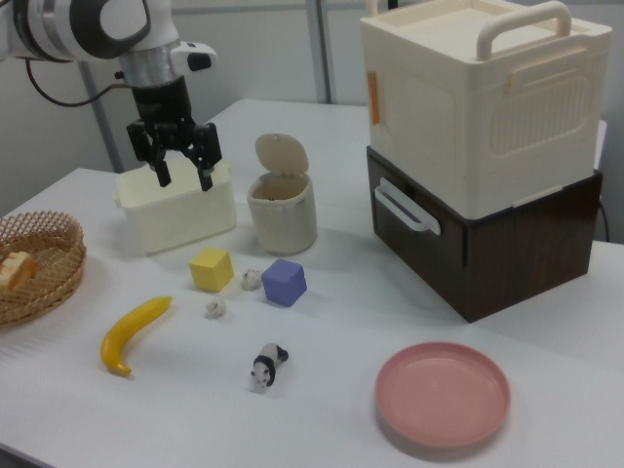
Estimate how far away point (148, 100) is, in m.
0.814
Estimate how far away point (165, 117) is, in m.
0.825
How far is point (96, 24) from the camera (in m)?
0.675
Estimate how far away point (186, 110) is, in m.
0.842
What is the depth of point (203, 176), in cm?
88.6
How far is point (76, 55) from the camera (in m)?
0.704
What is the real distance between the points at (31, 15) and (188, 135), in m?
0.247
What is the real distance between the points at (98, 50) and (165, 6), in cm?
12.4
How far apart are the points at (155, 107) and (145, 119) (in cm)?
2.8
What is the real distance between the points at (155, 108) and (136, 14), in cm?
13.9
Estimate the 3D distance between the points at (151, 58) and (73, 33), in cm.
12.0
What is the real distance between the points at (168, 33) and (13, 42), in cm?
18.7
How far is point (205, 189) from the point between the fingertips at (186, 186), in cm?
4.4
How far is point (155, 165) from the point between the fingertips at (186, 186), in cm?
5.7
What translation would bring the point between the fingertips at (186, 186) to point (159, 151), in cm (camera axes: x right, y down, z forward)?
-3.5, -5.1, -2.8
